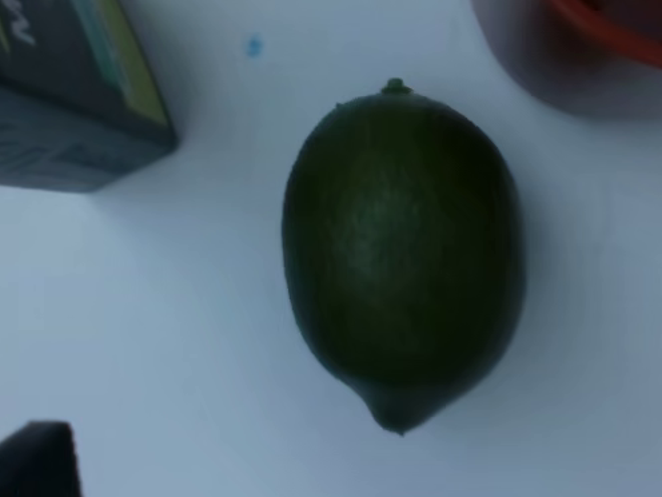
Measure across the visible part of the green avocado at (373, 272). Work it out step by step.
Real size: about 6.4 cm
Endpoints: (301, 335), (504, 161)
Apparent size = sqrt((504 - 301)^2 + (335 - 161)^2) = 267 px
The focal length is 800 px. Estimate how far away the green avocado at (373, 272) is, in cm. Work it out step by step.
Depth = focal length * real size / apparent size = 800 * 6.4 / 267 = 19.2 cm
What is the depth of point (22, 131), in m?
0.164
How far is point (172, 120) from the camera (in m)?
0.233
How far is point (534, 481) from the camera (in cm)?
23.2
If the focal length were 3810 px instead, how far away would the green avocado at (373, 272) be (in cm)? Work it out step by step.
Depth = focal length * real size / apparent size = 3810 * 6.4 / 267 = 91.3 cm
